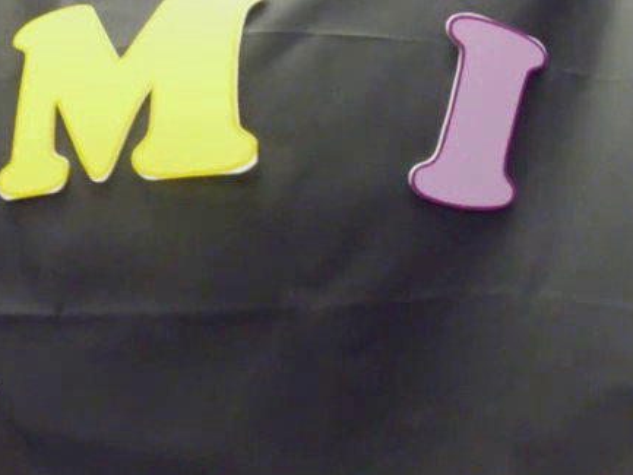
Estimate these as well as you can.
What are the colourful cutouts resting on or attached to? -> They are on a dark, wrinkled sheet with a few horizontal creases.
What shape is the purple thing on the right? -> Like a capital letter I
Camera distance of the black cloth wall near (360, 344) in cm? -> 60.2
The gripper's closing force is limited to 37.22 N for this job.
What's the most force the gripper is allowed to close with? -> 37.22 N
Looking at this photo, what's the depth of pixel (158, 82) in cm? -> 52.6
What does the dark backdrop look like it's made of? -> It looks like a thin, creased sheet of cloth or plastic.
